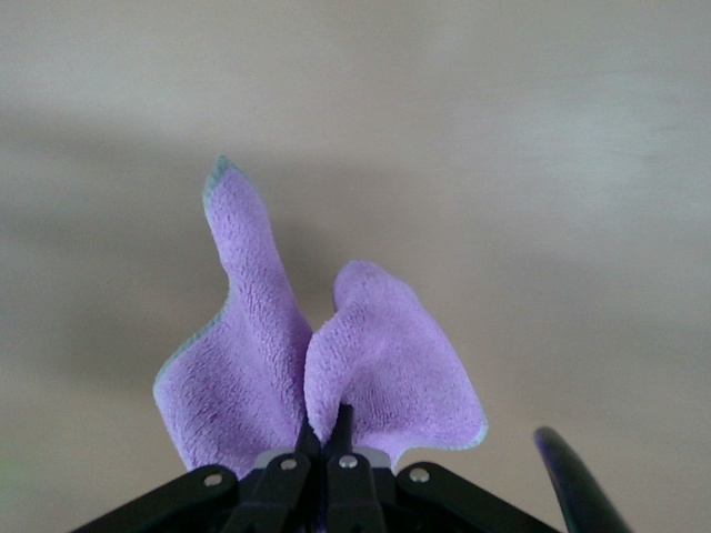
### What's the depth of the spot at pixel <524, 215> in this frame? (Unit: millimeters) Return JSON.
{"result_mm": 386}

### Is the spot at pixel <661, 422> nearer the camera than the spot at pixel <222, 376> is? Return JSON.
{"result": false}

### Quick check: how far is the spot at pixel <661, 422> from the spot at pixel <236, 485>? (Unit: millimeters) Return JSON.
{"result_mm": 449}

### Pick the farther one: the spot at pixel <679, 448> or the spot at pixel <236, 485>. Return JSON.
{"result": "spot at pixel <679, 448>"}

